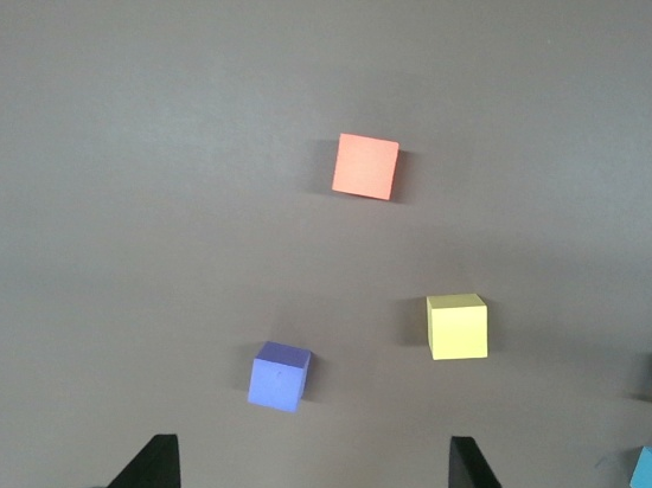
[request] Is the tool tip left of the orange block located at (366,160)? (Y/N)
[reply] Y.
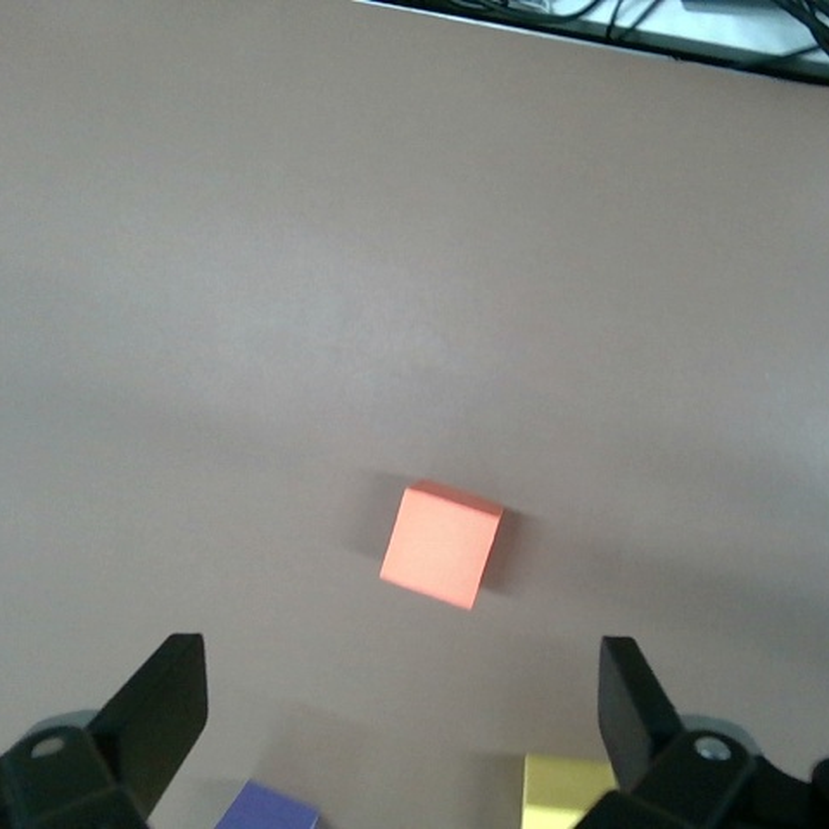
[request] Is the tool tip left of the yellow block located at (563,786)? (Y/N)
[reply] Y.
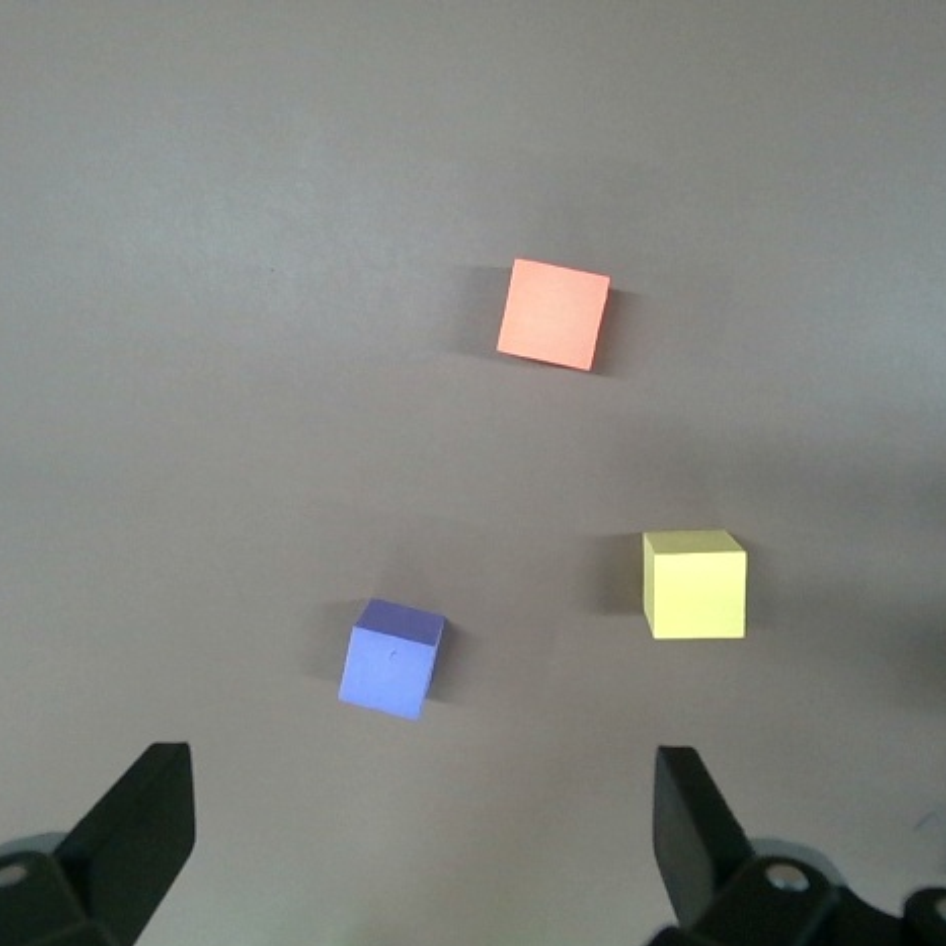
[request] Is the tool tip left of the orange block? (Y/N)
[reply] Y.
